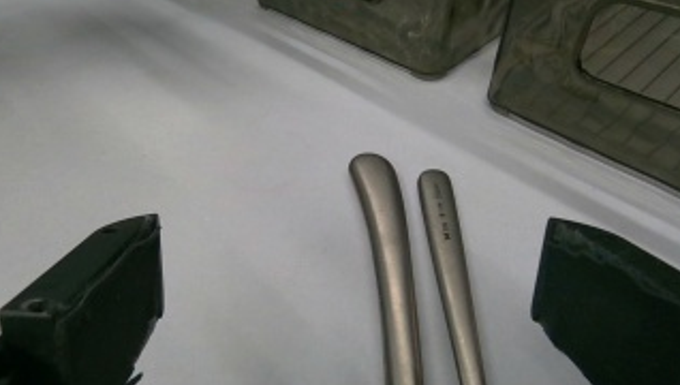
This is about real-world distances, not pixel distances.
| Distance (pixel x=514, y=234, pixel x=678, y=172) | 6.3 centimeters |
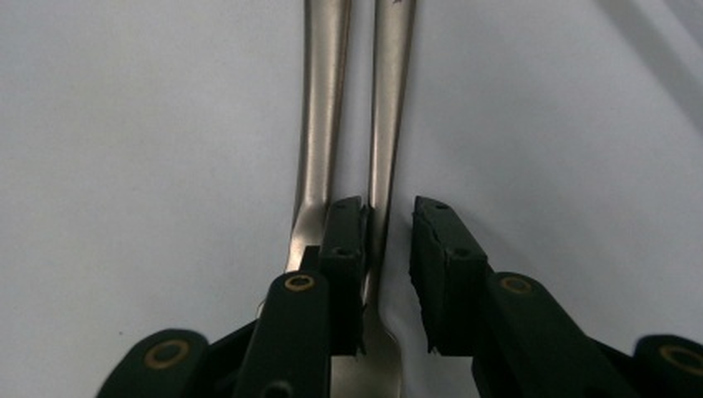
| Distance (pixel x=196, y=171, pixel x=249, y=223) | 2.2 centimeters |
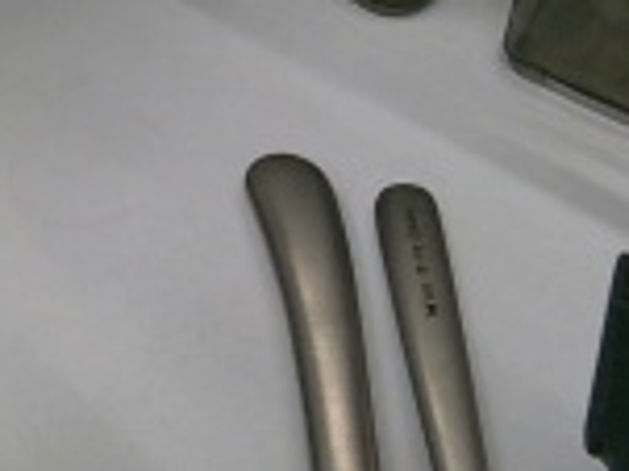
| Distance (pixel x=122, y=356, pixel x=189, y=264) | 2.6 centimeters |
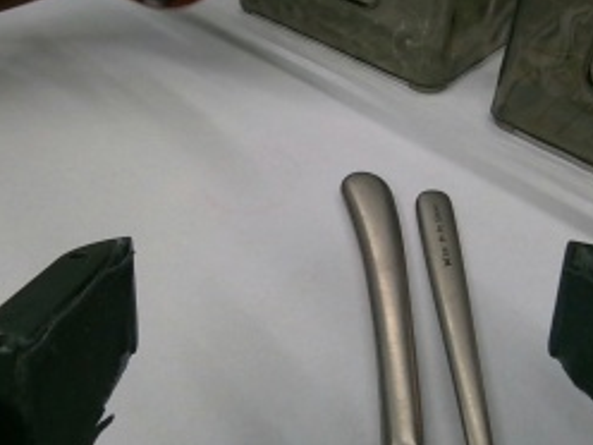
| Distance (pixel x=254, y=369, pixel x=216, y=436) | 2.2 centimeters |
